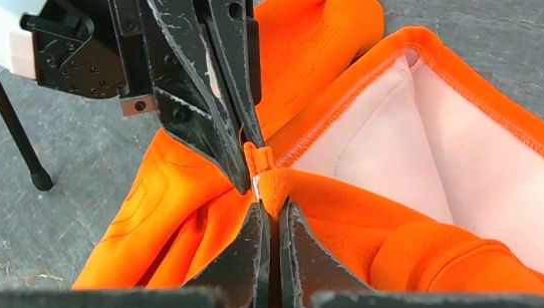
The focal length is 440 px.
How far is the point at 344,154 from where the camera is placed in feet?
1.115

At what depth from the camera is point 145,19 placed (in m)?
0.207

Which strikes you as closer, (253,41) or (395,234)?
(395,234)

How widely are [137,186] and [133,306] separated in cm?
37.5

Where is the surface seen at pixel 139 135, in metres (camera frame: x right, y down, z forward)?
(-0.148, -0.020, 0.486)

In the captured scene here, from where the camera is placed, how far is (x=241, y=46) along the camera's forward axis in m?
0.197

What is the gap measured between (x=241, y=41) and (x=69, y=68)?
0.557 ft

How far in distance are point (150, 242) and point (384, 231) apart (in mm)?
218

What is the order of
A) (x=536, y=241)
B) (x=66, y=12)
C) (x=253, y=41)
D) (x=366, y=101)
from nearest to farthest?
(x=253, y=41) → (x=536, y=241) → (x=66, y=12) → (x=366, y=101)

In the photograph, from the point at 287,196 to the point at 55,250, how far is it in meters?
0.373

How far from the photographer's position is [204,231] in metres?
0.349

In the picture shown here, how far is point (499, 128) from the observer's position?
0.312 m

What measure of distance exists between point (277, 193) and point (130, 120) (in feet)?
1.334

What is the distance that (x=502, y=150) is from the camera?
30.3 cm

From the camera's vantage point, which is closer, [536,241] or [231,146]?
[231,146]

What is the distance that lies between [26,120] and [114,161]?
0.727ft

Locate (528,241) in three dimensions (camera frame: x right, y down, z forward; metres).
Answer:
(0.160, 0.054, 0.264)

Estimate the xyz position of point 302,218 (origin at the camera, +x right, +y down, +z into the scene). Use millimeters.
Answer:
(9, 19, 125)

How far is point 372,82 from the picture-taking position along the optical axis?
363 mm

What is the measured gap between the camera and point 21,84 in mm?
678

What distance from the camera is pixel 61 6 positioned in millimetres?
283

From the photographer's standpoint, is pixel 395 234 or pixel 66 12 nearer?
pixel 395 234

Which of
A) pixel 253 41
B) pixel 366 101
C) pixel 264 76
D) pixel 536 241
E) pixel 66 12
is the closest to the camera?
pixel 253 41
